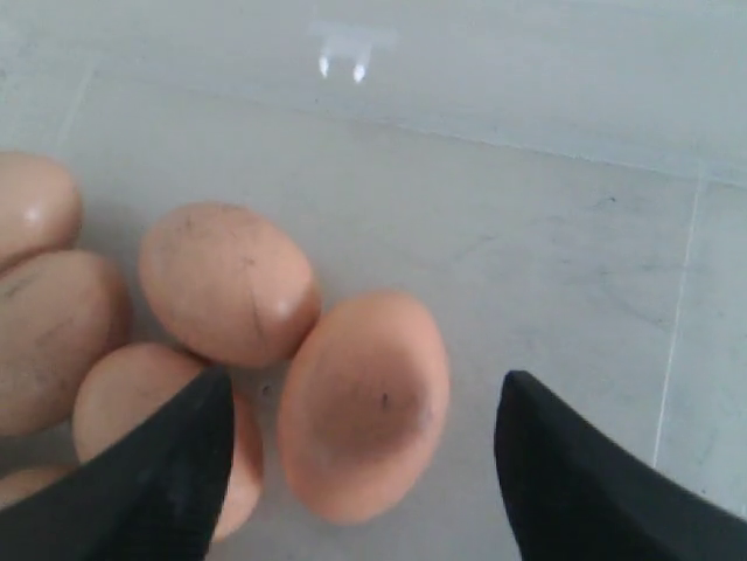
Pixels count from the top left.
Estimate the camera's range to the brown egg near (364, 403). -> 13.2cm
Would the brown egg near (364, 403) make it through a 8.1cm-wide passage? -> yep
